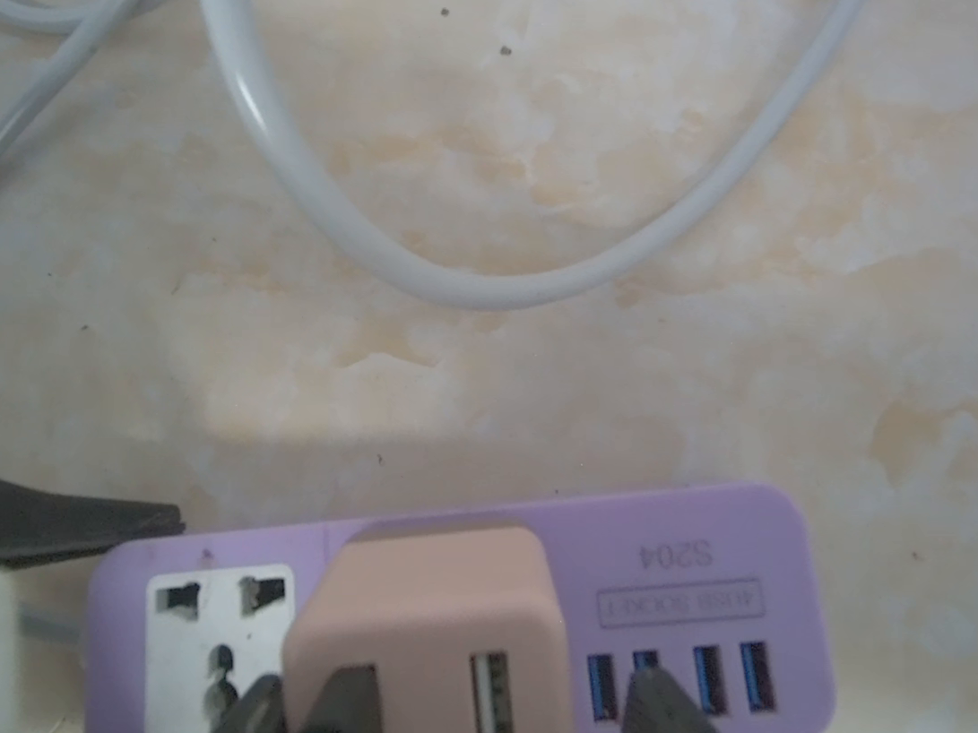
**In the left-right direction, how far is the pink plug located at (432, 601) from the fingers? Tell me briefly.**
Looks like 0.5 centimeters left.

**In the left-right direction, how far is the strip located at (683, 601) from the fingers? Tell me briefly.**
Looks like 4.1 centimeters right.

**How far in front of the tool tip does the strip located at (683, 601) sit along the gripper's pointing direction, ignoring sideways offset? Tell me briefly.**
1.9 centimeters more.

